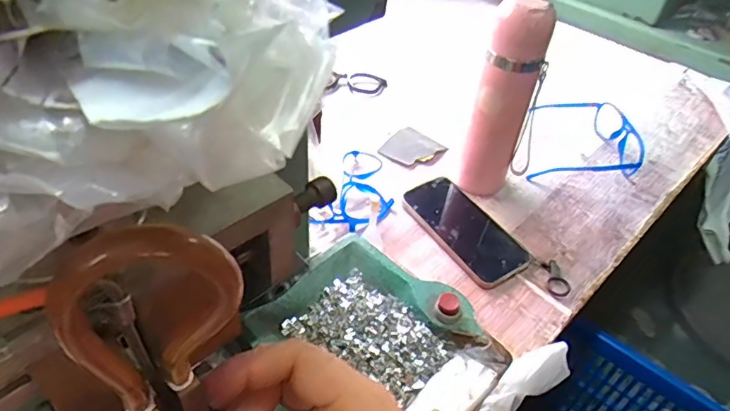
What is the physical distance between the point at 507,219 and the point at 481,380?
0.267m

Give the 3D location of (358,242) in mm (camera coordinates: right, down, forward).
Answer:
(-6, 36, 489)

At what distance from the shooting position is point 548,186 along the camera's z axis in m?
0.678

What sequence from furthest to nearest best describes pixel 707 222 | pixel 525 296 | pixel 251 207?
pixel 707 222
pixel 525 296
pixel 251 207

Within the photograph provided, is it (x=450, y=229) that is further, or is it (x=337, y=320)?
(x=450, y=229)

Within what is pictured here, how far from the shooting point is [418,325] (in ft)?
1.405

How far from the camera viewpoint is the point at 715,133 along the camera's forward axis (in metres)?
0.807

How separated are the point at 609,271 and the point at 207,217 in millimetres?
541

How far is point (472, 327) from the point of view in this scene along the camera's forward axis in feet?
1.410

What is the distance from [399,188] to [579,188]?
0.253 metres

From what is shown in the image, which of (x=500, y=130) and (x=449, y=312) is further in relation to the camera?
(x=500, y=130)

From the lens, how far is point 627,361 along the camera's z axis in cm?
89.5

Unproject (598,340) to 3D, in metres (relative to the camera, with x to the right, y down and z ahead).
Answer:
(0.420, 0.244, 0.910)

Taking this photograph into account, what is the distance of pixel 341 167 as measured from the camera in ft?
2.104

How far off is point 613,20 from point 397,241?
0.772m

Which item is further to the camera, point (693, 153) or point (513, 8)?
point (693, 153)

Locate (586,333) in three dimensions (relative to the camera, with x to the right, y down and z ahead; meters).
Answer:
(0.402, 0.233, 0.919)

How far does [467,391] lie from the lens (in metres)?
0.391

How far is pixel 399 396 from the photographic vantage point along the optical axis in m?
0.396

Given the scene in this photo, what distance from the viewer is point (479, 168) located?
0.634 metres

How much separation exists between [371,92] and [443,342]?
496 millimetres

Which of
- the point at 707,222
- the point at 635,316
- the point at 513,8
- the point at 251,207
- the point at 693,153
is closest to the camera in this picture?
the point at 251,207

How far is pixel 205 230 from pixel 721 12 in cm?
121.7
